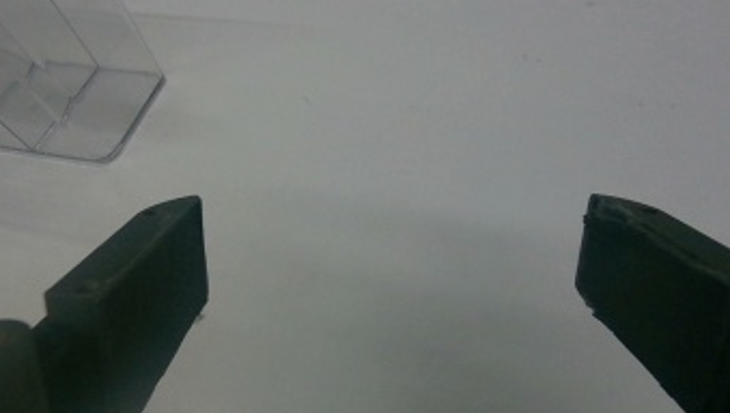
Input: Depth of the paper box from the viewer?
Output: Not in this picture
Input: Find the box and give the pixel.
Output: (11,63)
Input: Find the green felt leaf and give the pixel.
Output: Not in view
